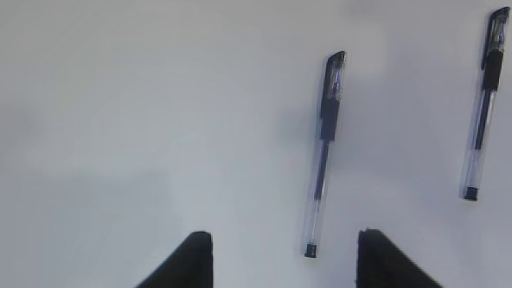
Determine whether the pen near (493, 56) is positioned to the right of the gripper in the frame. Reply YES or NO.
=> YES
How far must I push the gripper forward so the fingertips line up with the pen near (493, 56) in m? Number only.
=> 0.221
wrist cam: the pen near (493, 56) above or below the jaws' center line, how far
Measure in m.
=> 0.022 up
